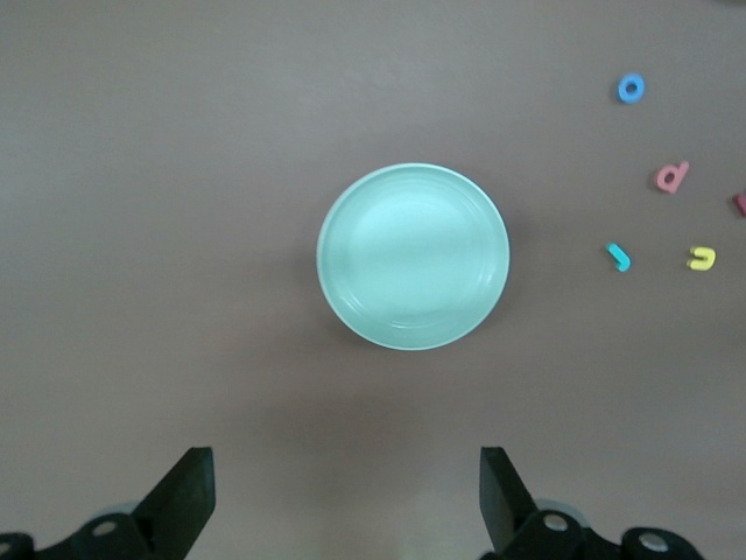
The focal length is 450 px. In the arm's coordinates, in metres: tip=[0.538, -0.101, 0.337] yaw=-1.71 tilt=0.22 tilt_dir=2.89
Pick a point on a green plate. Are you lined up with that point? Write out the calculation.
Green plate: pixel (413, 251)
Going straight down, the gripper lands at: (373, 249)
Offset right in the image ≈ 0.042 m
Offset up in the image ≈ -0.003 m
Image right, in the arm's axes = (cos(yaw), sin(yaw)) = (cos(-1.71), sin(-1.71)) = (-0.139, -0.990)
Image up, in the arm's axes = (-sin(yaw), cos(yaw)) = (0.990, -0.139)
Move = offset right · image right + offset up · image up = 0.042 · (-0.139, -0.990) + (-0.003) · (0.990, -0.139) = (-0.009, -0.041) m
New position = tip + move = (0.538, -0.101) + (-0.009, -0.041) = (0.529, -0.142) m
Length of the move = √((-0.009)² + (-0.041)²) = 0.042 m
Lined up (within 0.02 m)? 0.042 ≥ 0.02, so no
